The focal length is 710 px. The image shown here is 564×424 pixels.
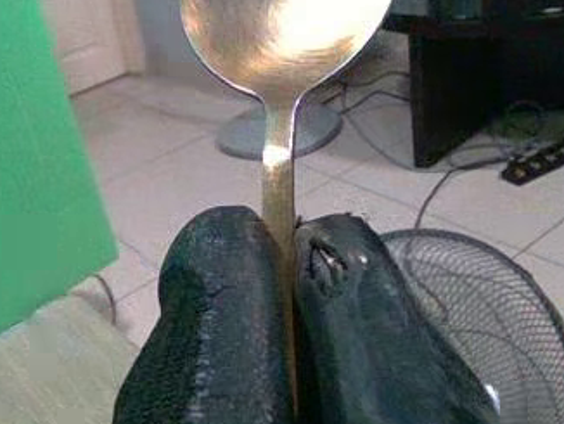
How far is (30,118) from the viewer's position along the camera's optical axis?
31.1 centimetres

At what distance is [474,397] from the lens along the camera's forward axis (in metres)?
0.064

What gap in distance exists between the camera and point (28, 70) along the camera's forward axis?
0.997ft

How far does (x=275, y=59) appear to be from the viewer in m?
0.120

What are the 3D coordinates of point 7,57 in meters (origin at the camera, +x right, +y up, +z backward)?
(-0.119, 0.067, -0.296)

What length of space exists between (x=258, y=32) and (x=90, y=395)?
0.712 ft

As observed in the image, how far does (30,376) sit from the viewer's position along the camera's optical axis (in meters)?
0.308

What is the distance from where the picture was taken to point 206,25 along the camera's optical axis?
124 millimetres

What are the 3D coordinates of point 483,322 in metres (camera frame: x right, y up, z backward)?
(0.196, -0.109, -0.715)

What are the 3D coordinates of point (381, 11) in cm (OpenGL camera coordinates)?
(1.7, 3.4, -11.9)

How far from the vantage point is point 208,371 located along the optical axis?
6.3 cm

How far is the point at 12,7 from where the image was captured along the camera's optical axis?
29.1cm

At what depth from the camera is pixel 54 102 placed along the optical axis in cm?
31.7
